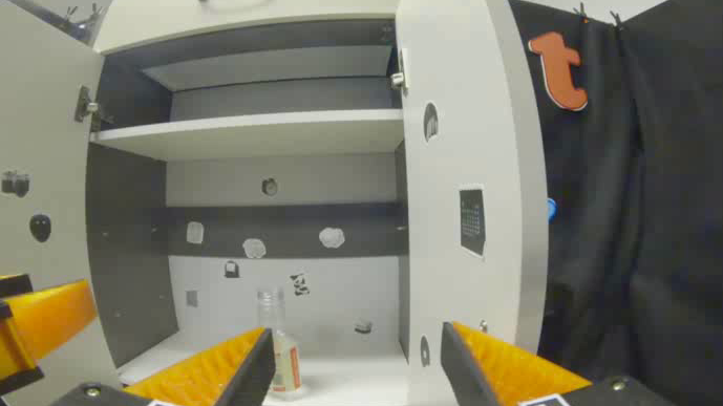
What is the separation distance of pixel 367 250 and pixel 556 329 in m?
0.597

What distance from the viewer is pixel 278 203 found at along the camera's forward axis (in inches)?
28.60

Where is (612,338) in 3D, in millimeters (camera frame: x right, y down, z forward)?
(782, 489, 759)

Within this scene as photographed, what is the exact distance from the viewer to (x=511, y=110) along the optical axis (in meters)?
0.148

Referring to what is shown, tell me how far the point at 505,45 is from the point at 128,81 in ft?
2.104

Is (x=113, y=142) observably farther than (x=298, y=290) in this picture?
No

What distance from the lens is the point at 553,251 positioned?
0.756 metres

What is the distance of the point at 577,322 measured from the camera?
0.758 meters

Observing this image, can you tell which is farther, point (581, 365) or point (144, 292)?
point (581, 365)

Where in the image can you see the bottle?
(279,345)

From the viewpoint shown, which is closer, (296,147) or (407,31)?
(407,31)

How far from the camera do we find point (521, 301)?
0.480ft

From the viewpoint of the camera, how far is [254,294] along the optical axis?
2.380ft

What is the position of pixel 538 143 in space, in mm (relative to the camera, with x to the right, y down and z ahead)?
(88, -33, 148)

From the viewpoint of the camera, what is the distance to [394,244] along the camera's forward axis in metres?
0.734

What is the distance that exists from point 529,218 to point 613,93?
0.973m

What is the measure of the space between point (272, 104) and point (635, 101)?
1.045 meters

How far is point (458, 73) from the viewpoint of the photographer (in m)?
0.211
